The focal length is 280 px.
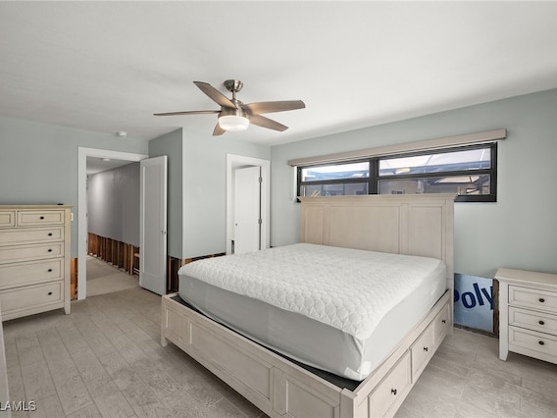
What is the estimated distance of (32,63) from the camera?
214 centimetres

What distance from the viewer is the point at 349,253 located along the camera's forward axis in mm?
3096

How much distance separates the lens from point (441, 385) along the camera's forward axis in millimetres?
2057

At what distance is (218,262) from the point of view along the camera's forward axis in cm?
249

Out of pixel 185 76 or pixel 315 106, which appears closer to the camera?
pixel 185 76

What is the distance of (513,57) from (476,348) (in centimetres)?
247

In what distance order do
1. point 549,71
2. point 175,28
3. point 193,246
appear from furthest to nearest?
point 193,246
point 549,71
point 175,28

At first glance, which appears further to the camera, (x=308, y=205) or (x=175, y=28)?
(x=308, y=205)

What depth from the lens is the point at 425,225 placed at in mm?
2991

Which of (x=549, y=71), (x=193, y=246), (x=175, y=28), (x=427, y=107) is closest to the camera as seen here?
(x=175, y=28)

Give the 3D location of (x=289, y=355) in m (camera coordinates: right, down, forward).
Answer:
(0.07, 0.85, 1.62)

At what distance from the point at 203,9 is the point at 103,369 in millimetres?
2666

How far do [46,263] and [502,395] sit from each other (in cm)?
442

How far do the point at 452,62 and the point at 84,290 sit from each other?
16.2 feet

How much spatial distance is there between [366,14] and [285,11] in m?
0.45

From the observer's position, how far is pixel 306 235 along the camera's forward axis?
4.10m

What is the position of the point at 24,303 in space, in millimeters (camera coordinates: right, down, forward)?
(-2729, 1015, 3037)

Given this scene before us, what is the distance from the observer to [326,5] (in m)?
1.50

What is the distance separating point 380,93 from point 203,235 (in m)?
2.97

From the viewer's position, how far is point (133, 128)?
12.6 feet

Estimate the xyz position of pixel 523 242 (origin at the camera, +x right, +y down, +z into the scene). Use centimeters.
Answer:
(235, 33, 265)

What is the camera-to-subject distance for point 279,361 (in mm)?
1588

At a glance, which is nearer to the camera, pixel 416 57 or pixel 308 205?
pixel 416 57
